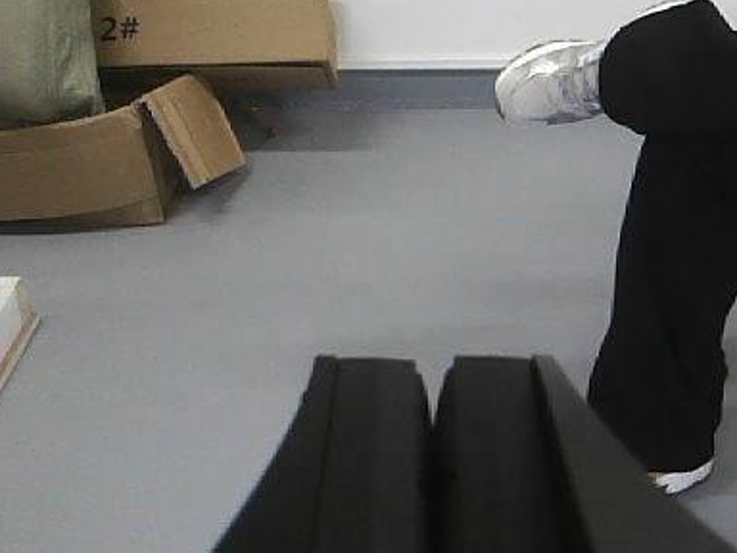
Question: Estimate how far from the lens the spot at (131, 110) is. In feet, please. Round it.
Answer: 6 ft

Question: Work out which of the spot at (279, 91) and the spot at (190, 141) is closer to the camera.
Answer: the spot at (190, 141)

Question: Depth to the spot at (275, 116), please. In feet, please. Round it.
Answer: 8 ft

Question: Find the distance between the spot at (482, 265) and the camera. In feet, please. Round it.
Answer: 6 ft

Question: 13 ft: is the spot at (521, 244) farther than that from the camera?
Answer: no

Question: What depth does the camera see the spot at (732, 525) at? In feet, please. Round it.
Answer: 4 ft

